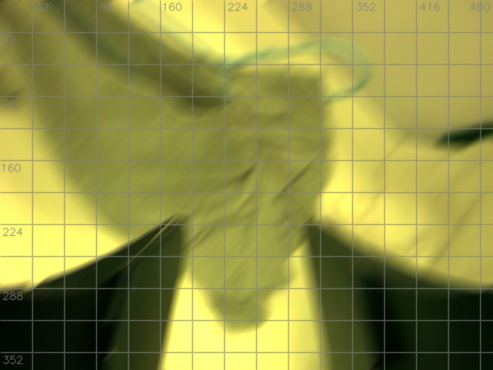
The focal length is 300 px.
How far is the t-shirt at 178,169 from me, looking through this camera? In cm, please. 38.2 centimetres
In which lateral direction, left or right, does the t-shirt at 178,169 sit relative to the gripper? left
